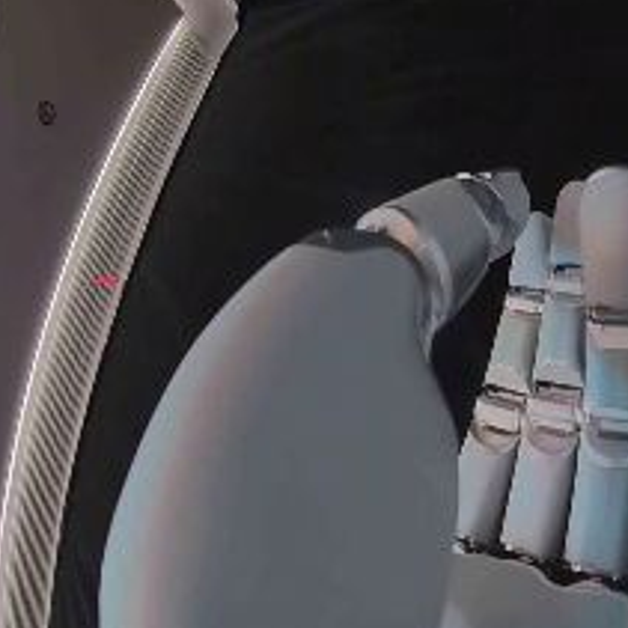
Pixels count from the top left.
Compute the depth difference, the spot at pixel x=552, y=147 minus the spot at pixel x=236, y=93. Roughly -0.75 m.
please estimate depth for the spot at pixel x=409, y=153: Depth: 0.75 m.
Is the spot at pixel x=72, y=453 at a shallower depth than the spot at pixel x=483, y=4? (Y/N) N
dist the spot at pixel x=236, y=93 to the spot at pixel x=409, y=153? About 0.80 m apart.
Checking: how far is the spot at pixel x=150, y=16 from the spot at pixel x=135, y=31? Roughly 0.10 m in a straight line.
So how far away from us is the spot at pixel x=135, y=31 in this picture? It's about 1.53 m away.
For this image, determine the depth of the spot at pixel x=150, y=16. 1.57 m or so.
